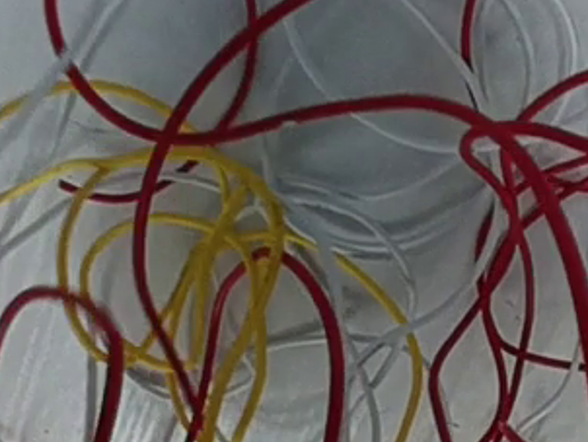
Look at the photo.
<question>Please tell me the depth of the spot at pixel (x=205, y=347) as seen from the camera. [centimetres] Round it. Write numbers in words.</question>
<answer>fifteen centimetres</answer>
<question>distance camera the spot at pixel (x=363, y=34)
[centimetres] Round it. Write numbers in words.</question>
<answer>fourteen centimetres</answer>
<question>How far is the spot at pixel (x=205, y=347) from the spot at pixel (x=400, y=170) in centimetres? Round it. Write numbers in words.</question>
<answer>six centimetres</answer>
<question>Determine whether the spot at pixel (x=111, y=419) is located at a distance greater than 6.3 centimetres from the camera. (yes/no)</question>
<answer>yes</answer>
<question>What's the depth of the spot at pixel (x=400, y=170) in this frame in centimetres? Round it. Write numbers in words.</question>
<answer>fourteen centimetres</answer>
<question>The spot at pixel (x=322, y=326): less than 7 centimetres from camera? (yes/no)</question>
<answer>no</answer>
